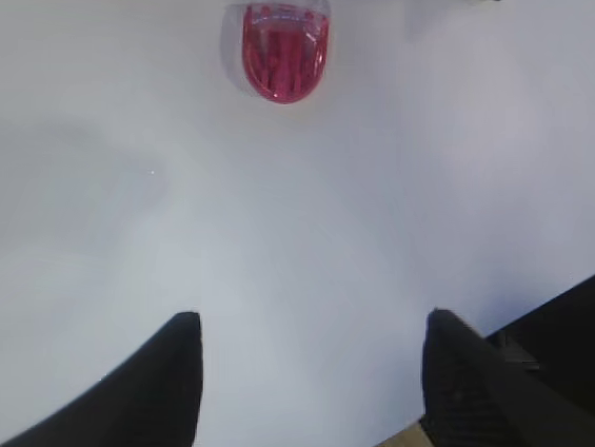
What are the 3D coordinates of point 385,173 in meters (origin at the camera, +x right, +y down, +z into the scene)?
(0.044, -0.025, 0.255)

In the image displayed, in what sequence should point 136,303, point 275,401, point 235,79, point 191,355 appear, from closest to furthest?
point 191,355, point 235,79, point 136,303, point 275,401

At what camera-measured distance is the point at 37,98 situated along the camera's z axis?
0.767ft

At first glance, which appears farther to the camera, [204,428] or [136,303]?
[204,428]

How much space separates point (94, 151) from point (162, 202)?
39 millimetres

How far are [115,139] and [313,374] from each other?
0.159 meters

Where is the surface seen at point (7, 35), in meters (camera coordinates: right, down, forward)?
(-0.125, -0.081, 0.226)

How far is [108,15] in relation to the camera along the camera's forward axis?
22.6cm

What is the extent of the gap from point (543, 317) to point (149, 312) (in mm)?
212

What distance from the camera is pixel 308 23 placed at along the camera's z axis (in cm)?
22.0

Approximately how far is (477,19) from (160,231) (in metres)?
0.180

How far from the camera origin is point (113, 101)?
0.237 m

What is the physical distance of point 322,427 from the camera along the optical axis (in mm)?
296

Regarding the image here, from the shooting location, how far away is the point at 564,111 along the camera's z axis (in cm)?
25.3

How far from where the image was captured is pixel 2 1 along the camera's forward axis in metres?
0.222

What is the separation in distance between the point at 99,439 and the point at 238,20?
0.199 m

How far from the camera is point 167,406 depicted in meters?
0.095

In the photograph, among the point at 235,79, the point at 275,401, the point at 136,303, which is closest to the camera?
the point at 235,79

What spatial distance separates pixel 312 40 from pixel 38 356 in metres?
0.207

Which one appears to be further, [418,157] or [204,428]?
[204,428]

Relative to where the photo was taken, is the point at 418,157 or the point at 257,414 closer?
the point at 418,157

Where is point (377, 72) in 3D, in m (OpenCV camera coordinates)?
(0.038, -0.071, 0.241)

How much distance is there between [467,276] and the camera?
27.5 centimetres
